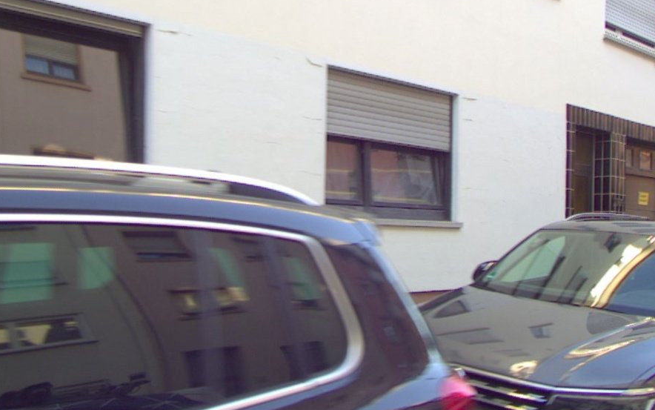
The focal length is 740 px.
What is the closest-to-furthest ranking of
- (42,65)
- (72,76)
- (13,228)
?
(13,228)
(42,65)
(72,76)

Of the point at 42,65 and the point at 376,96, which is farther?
the point at 42,65

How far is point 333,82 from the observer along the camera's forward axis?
7.31 metres

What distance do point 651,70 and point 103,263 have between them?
1206 centimetres

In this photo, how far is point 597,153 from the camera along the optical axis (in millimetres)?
11294

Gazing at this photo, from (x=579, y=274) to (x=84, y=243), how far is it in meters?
5.08

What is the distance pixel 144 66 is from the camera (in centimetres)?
584

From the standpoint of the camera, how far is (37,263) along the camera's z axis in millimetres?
1432

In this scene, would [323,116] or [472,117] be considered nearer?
[323,116]

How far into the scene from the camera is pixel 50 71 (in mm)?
8932

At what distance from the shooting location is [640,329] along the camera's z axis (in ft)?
12.5

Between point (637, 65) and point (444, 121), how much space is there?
4.71m

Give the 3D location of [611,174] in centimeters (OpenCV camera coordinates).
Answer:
(417, -42, 1117)

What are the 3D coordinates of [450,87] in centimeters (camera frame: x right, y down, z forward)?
(135, -125, 843)

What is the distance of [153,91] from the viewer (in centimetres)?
582

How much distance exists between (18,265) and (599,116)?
1048 centimetres

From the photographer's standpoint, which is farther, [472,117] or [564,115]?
[564,115]

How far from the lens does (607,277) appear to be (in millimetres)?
5843

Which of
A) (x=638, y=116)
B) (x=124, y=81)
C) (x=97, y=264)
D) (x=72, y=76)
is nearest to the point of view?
(x=97, y=264)

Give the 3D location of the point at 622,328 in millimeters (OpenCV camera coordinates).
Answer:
(1500, 613, 3841)

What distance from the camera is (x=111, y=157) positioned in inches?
67.4

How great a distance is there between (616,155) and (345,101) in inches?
219

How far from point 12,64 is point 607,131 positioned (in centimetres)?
834
